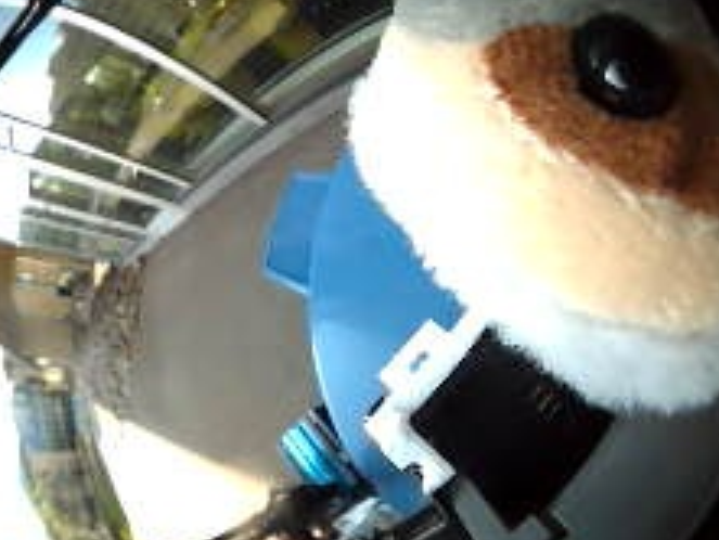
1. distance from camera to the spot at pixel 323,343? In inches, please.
approx. 17.8 inches
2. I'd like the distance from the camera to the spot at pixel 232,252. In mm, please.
approx. 1876 millimeters
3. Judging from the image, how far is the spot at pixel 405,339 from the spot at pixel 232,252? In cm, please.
approx. 187.6 centimeters
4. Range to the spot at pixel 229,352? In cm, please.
approx. 172.3 centimeters
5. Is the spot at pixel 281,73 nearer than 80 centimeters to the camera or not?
no
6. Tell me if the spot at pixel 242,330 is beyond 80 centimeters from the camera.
yes
